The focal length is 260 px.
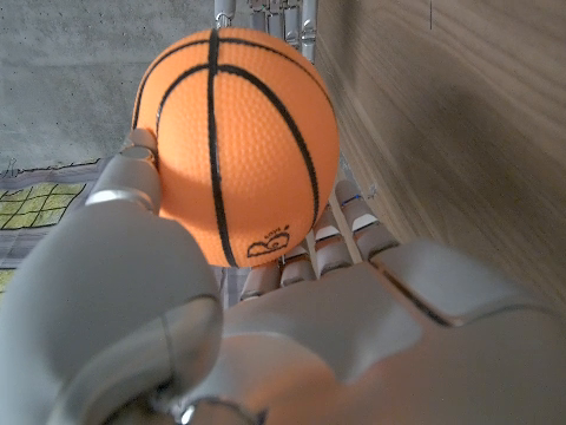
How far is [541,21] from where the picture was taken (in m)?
0.171

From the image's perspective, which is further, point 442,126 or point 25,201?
point 25,201

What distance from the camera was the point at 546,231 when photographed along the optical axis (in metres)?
0.172

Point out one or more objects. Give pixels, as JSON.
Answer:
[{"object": "ball", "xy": [234, 139]}]

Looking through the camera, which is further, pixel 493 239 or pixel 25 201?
pixel 25 201

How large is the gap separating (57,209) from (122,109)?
0.364 m

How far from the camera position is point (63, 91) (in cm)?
74.2

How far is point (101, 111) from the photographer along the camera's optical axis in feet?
2.644

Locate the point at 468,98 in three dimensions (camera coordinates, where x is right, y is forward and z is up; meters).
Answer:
(0.137, 0.216, 0.078)

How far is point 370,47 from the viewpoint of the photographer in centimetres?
33.8

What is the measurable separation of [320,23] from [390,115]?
28.2 cm

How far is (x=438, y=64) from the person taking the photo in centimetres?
24.1

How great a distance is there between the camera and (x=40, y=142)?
32.74 inches

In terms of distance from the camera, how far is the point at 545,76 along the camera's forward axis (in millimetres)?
170

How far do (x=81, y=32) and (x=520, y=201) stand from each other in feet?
3.108

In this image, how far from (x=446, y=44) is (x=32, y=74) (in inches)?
39.88

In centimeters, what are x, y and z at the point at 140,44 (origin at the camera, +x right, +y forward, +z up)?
(-40.1, 70.4, 43.3)

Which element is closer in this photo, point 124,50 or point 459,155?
point 459,155
